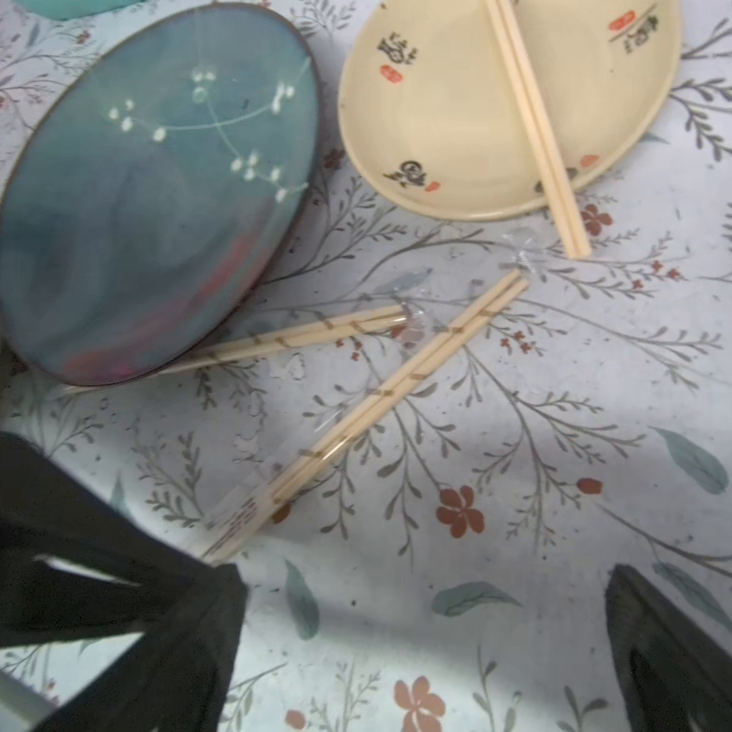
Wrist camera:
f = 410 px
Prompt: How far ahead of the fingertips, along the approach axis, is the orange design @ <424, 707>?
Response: 0.6 inches from the fingertips.

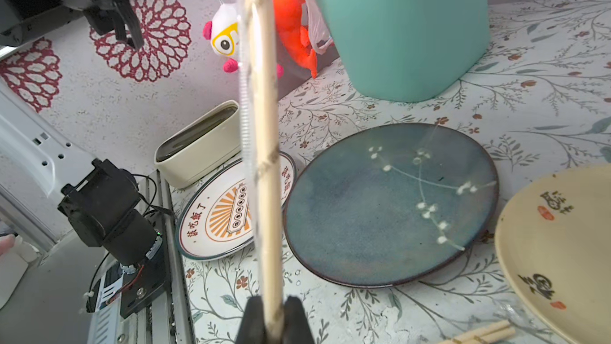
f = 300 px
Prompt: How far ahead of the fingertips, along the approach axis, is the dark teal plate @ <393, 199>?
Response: 7.9 inches from the fingertips.

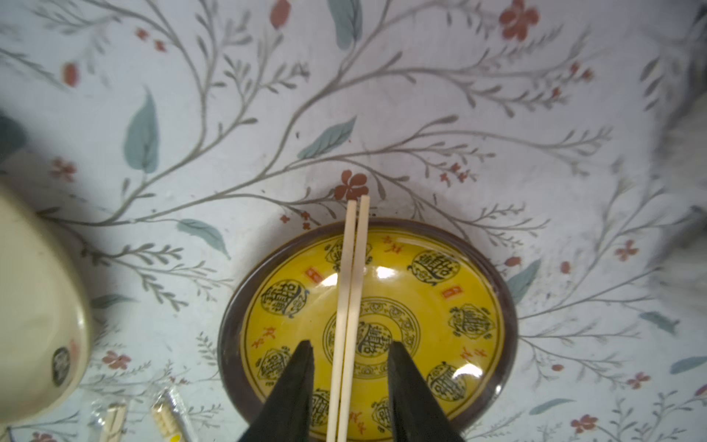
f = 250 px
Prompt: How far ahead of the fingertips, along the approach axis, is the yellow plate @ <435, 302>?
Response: 1.5 inches from the fingertips.

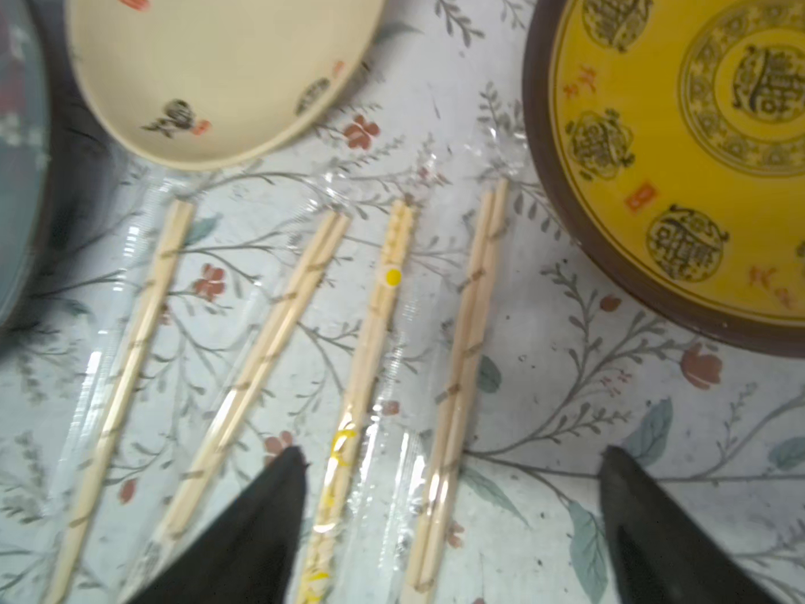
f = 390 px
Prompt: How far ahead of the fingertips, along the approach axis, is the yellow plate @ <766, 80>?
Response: 2.7 inches from the fingertips.

